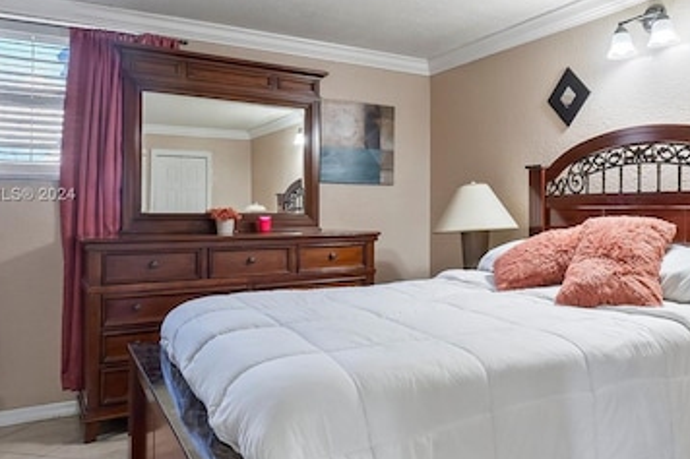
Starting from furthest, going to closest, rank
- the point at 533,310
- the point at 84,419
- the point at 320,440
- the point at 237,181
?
the point at 237,181, the point at 84,419, the point at 533,310, the point at 320,440

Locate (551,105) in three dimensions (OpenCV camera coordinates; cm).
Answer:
(128, -77, 343)

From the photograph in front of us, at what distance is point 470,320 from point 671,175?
1.46m

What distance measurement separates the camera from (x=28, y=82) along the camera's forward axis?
143 inches

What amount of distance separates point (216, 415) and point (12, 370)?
8.86 ft

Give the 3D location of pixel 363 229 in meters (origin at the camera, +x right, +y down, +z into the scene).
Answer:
(0.16, -0.01, 4.56)

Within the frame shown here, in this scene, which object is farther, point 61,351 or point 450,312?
point 61,351

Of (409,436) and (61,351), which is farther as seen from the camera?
(61,351)

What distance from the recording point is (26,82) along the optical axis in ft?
11.9

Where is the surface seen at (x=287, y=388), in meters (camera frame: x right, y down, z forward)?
(-0.12, 0.35, 1.35)

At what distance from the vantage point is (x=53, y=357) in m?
3.79

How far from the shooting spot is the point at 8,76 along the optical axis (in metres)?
3.61

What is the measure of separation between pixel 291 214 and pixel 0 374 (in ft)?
6.04

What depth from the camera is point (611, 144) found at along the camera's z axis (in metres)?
2.96

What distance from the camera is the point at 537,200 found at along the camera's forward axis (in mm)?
3482

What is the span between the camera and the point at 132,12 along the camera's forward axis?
3.78m

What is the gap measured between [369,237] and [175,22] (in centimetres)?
185

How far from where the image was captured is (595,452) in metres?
1.58

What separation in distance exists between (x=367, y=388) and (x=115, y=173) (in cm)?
281

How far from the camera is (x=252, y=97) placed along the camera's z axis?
159 inches

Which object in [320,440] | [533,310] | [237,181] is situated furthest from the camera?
[237,181]

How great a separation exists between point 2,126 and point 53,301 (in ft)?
3.35
